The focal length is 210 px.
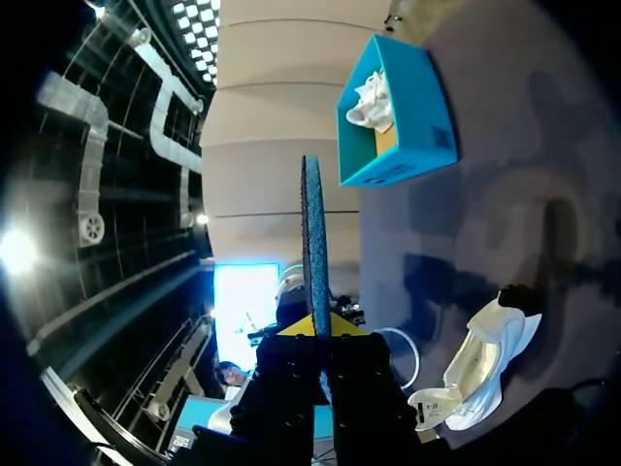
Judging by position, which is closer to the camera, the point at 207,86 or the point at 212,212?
the point at 212,212

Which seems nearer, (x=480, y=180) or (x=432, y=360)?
(x=480, y=180)

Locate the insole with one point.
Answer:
(312, 243)

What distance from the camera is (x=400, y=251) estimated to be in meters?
0.56

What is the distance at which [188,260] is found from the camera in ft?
17.27

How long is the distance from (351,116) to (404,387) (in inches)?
33.44

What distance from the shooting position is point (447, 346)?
33.8 cm

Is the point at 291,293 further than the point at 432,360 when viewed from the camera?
No

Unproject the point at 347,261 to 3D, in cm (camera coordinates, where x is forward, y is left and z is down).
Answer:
(208.6, -24.3, 23.2)

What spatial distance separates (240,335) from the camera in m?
1.60

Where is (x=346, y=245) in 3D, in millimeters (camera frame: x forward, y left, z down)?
(2027, -226, 61)

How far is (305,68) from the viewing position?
1.51m

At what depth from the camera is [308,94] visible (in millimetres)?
1649

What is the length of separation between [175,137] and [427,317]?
20.806 ft

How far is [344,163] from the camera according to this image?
0.63 m

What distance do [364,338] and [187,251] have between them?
21.885 feet

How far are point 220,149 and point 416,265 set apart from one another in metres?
1.77

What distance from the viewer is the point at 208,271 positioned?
5.94 metres
